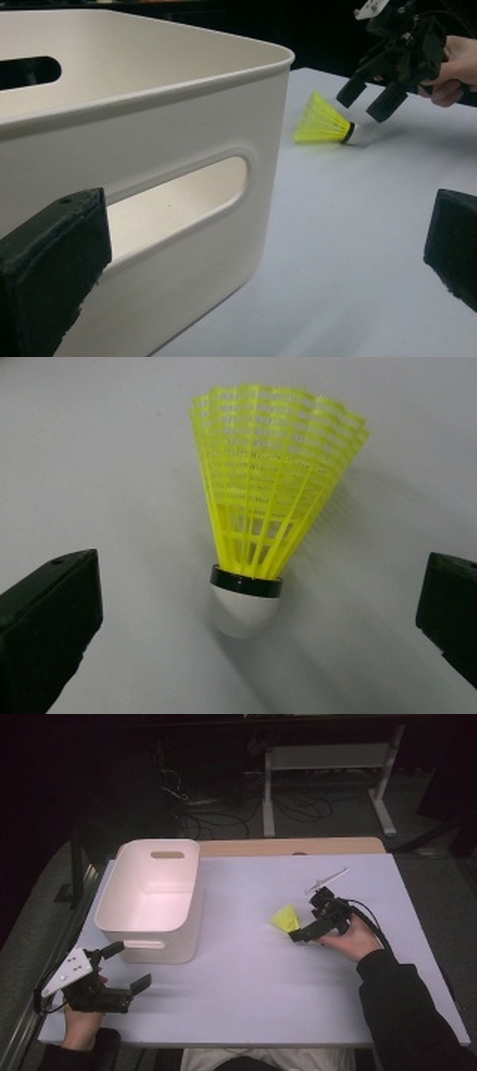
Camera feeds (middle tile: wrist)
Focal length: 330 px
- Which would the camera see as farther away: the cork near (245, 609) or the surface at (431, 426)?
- The farther one is the surface at (431, 426).
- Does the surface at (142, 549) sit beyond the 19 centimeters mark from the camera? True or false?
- false
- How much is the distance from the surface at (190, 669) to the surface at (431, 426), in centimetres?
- 14.6 centimeters or so.
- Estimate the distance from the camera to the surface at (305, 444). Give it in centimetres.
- It's roughly 10.7 centimeters from the lens.
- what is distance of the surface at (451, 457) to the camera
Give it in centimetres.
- Around 13.8 centimeters.
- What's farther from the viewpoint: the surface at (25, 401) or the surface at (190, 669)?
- The surface at (25, 401) is more distant.
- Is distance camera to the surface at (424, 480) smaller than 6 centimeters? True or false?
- false
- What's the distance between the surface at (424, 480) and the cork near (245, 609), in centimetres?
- Close to 9.2 centimeters.
